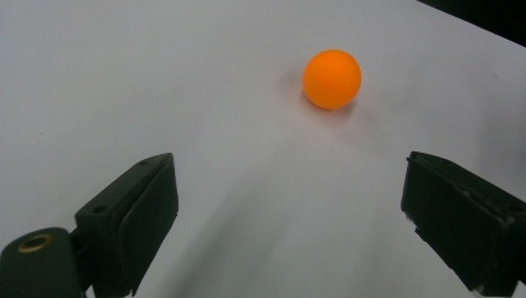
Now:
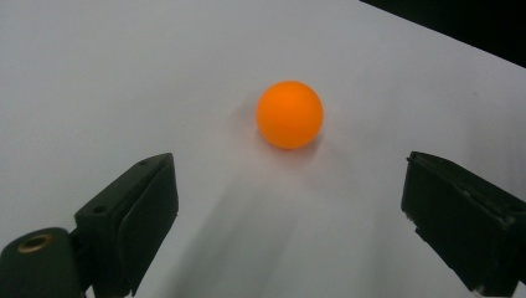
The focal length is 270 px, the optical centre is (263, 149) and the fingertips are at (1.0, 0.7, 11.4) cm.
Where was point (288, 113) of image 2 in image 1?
[333, 76]
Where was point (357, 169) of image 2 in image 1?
[386, 131]
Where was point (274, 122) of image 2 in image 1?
[318, 84]
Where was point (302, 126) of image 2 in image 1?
[342, 89]
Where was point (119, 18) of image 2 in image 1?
out of view
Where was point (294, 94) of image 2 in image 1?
[338, 61]
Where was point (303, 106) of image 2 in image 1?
[344, 72]
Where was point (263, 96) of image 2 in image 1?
[311, 61]
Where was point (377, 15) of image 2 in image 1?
[409, 3]
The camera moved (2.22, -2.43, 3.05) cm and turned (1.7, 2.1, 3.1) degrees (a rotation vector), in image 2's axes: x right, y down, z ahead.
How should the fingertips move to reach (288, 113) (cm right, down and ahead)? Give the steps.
Match in image 1: (333, 76)
Lens distortion: small
Corrected for the turn = (333, 76) rotated by (-1.7, -2.1, -3.1) degrees = (318, 82)
Disparity in y = 82 - 113 = -31 px
Pixels from centre = 82 - 149 = -67 px
Depth = (focal length * move down - pixels from centre * move ahead) / disparity = (270 * (-2.43) - (-67) * 3.05) / (-31) = (-656.1 - (-204.35)) / (-31) = -451.75 / (-31) = 14.6 cm
Right of the camera = (x - centre x) * depth / focal length = (288 - 263) * 14.6 / 270 = 1.4 cm
Down from the camera = (y - centre y) * depth / focal length = (113 - 149) * 14.6 / 270 = -1.9 cm
Offset = (right, down, depth) - fingertips = (1.4, -1.9, 14.6) - (1.0, 0.7, 11.4) = (0.4, -2.6, 3.2) cm
Would the fingertips close on that exact spot? no
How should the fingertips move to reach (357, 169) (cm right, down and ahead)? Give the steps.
Match in image 1: (386, 131)
Lens distortion: small
Corrected for the turn = (386, 131) rotated by (-1.7, -2.1, -3.1) degrees = (373, 133)
Disparity in y = 133 - 169 = -36 px
Pixels from centre = 133 - 149 = -16 px
Depth = (focal length * move down - pixels from centre * move ahead) / disparity = (270 * (-2.43) - (-16) * 3.05) / (-36) = (-656.1 - (-48.8)) / (-36) = -607.3 / (-36) = 16.9 cm
Right of the camera = (x - centre x) * depth / focal length = (357 - 263) * 16.9 / 270 = 5.9 cm
Down from the camera = (y - centre y) * depth / focal length = (169 - 149) * 16.9 / 270 = 1.3 cm
Offset = (right, down, depth) - fingertips = (5.9, 1.3, 16.9) - (1.0, 0.7, 11.4) = (4.9, 0.6, 5.5) cm
Would the fingertips close on that exact spot? no
